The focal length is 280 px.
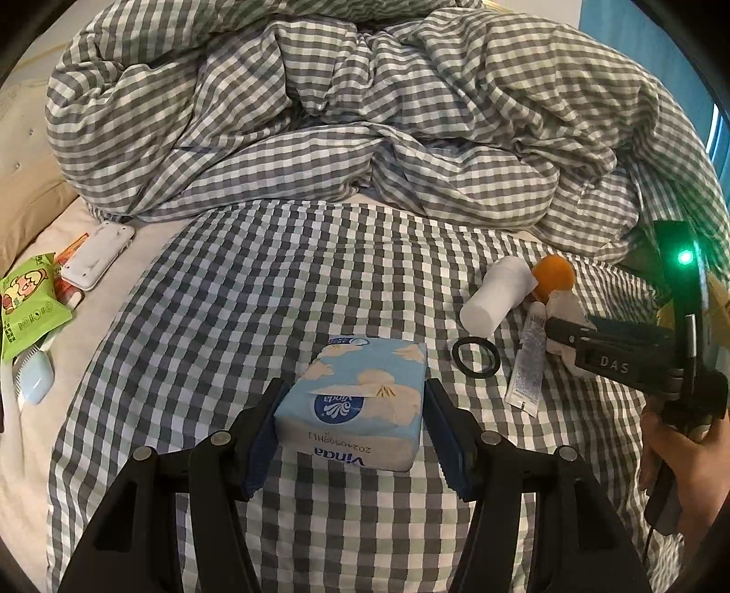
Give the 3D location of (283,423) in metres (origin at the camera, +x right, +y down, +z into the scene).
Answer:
(-0.025, 0.039, 0.090)

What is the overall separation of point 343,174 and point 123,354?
10.75 inches

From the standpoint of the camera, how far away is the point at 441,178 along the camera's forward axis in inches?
11.04

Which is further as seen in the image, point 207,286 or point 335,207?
point 335,207

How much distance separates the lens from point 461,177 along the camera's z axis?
0.289 meters

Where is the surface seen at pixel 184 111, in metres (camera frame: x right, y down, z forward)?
(-0.186, -0.219, 0.206)

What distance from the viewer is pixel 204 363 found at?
0.177 metres

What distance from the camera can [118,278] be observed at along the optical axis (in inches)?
8.86

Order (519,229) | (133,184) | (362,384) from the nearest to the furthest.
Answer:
(362,384) → (133,184) → (519,229)

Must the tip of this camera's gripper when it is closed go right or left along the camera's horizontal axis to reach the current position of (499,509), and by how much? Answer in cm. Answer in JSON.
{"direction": "right", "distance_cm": 3.3}

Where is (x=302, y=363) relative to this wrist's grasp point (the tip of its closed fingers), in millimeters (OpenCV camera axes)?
(-35, 0, 57)

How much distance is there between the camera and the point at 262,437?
0.079m

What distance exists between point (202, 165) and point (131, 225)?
14.2 centimetres

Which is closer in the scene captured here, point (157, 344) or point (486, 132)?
point (157, 344)

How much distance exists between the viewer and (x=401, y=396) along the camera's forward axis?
0.095 metres

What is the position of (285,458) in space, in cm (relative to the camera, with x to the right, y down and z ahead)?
(-3.9, 8.3, 14.3)

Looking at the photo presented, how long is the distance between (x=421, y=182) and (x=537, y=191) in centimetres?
15.6

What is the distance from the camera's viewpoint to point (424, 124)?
0.266m

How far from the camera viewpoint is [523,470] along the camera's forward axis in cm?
5.9

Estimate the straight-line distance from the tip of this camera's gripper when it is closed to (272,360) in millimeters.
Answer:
80

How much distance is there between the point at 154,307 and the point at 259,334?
0.319 feet

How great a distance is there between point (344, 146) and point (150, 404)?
29.7 cm

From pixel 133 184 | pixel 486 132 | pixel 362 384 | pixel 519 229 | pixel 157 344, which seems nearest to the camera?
pixel 362 384

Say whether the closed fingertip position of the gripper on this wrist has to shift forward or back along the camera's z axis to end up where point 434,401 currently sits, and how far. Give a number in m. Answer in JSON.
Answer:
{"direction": "back", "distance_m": 0.035}

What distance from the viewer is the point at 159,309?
192 mm

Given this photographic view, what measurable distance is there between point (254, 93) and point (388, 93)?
15.0 cm
